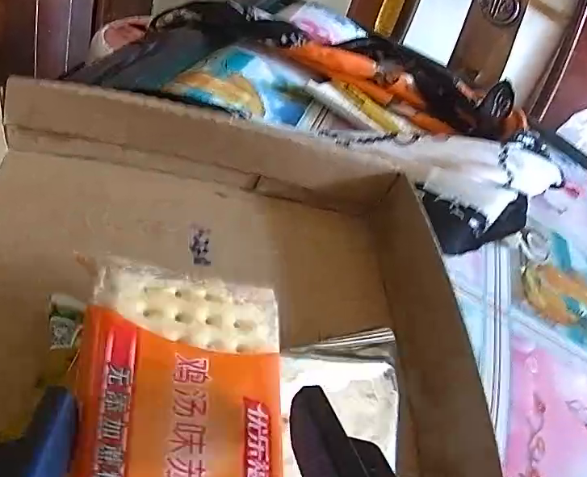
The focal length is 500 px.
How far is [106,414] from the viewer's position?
4.17 inches

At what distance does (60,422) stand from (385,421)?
123mm

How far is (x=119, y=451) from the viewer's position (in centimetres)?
10.2

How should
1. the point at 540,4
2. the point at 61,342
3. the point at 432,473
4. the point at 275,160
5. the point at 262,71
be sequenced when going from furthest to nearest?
1. the point at 540,4
2. the point at 262,71
3. the point at 275,160
4. the point at 432,473
5. the point at 61,342

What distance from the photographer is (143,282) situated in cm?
13.3

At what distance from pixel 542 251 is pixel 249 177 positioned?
0.24m

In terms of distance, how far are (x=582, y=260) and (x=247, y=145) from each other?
12.11 inches

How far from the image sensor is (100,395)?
0.356 ft

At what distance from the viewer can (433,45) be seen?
1.41m

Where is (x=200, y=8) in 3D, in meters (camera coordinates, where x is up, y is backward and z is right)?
(0.204, -0.400, -0.073)

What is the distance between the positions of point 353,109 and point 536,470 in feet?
0.89

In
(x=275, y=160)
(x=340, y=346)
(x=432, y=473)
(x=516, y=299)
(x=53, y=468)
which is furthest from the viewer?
(x=516, y=299)

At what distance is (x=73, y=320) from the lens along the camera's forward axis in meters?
0.15

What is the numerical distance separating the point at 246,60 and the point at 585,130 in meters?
1.28

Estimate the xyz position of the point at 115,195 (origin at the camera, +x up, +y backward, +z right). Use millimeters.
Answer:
(20, -214, -80)

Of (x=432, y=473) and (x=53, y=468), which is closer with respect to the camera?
(x=53, y=468)

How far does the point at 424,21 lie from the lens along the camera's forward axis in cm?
137.0

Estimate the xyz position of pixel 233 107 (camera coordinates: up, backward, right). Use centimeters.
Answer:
(8.7, -32.1, -3.7)

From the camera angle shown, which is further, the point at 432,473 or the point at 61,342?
the point at 432,473

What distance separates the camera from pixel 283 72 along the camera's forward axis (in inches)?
14.74

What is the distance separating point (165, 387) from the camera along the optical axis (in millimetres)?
116

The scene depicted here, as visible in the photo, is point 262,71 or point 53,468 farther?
point 262,71
